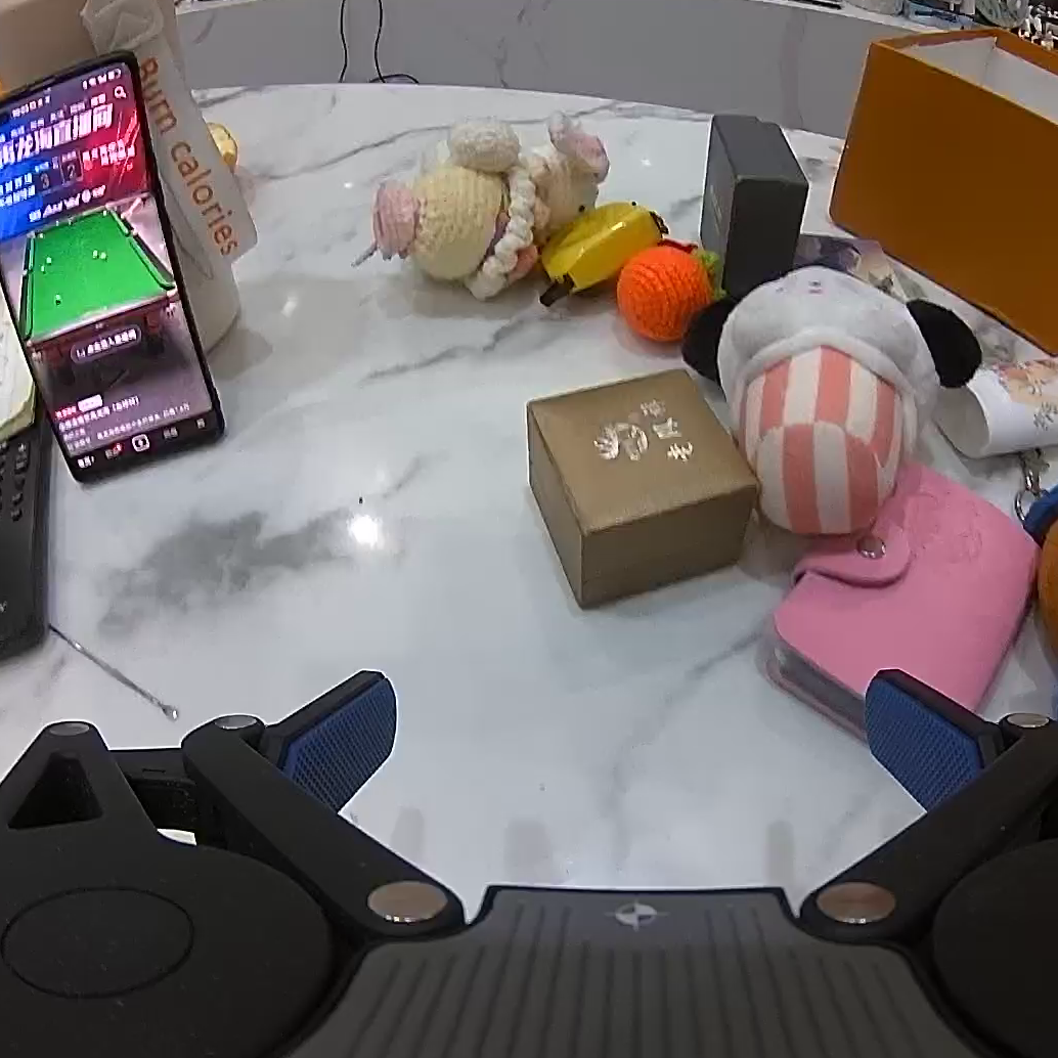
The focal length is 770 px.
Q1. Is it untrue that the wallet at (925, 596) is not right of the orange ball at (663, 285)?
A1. Yes

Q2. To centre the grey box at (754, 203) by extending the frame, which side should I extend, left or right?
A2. Right

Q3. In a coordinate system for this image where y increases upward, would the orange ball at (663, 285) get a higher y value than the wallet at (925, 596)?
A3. Yes

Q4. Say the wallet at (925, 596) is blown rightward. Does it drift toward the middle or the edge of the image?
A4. The edge

